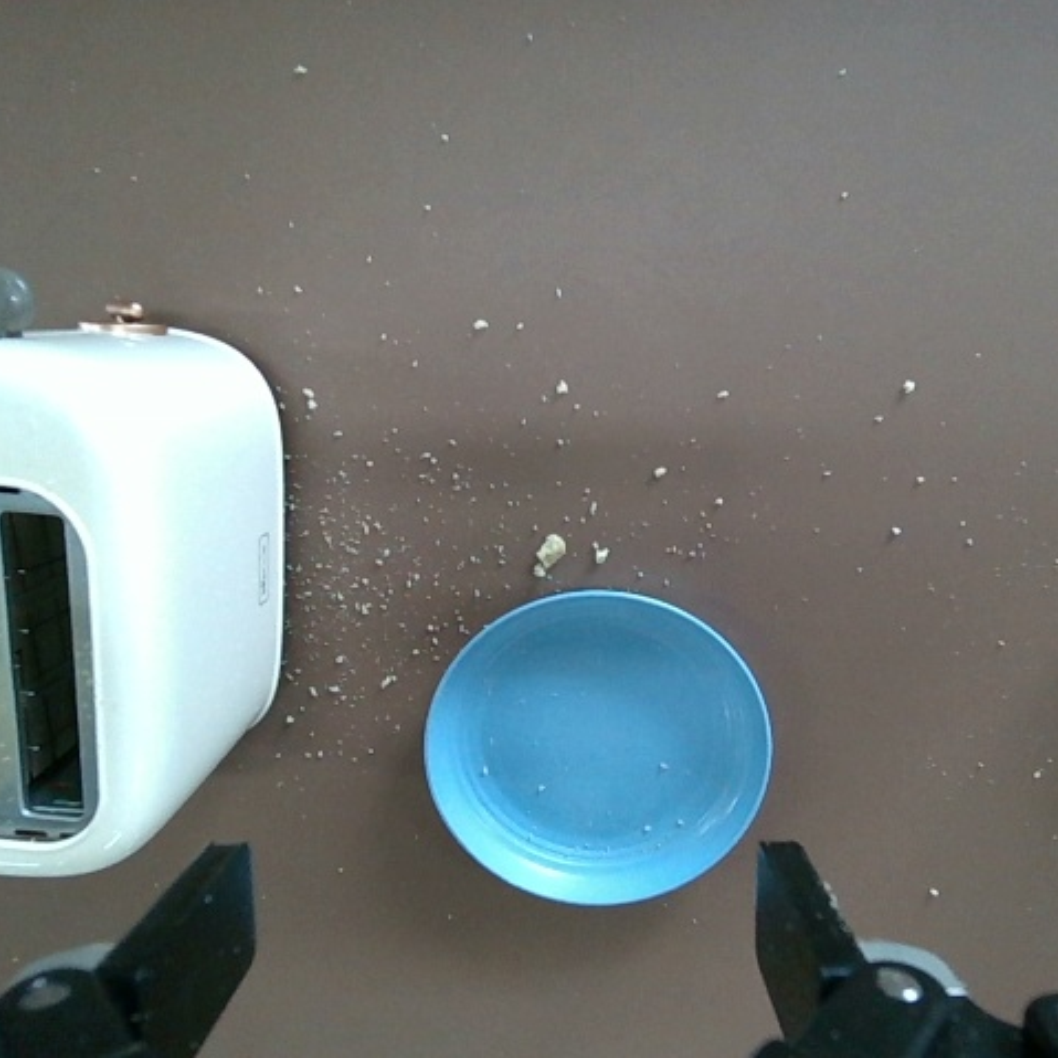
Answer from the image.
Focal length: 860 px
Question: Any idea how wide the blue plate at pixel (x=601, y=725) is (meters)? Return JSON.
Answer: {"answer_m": 0.196}

